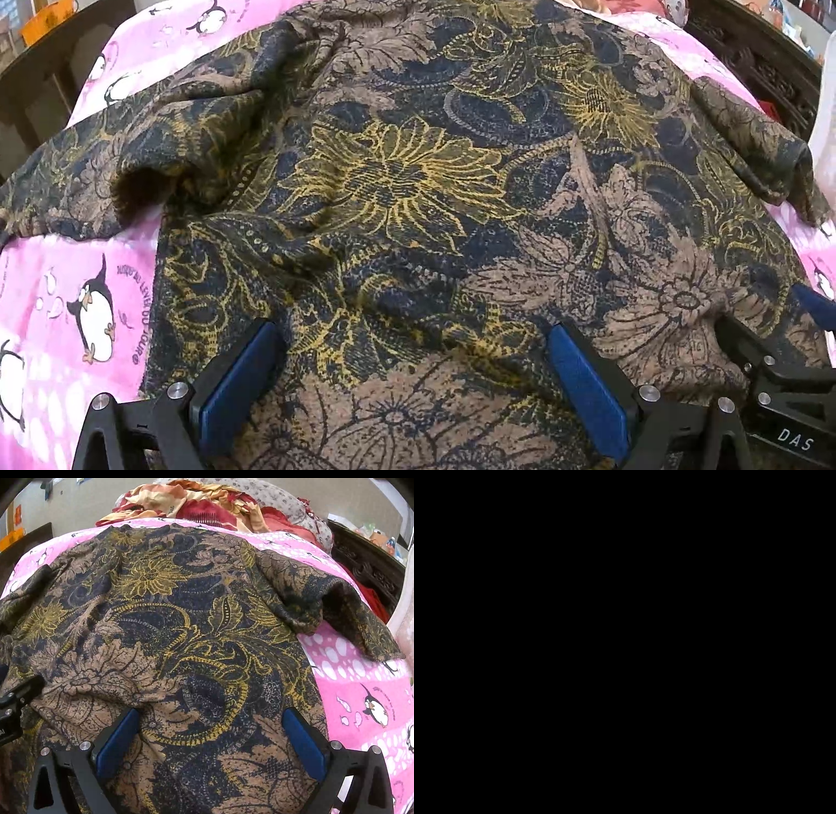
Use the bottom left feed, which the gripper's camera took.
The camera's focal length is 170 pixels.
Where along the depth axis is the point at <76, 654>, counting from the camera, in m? Its depth is about 0.118m.
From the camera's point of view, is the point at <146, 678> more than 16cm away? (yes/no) No.
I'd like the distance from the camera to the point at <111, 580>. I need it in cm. About 18.6cm.
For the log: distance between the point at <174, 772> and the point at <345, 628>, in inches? I get 9.4in.
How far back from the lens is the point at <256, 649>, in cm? It's 14.0cm away.
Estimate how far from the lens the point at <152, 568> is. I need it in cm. 20.1cm or so.
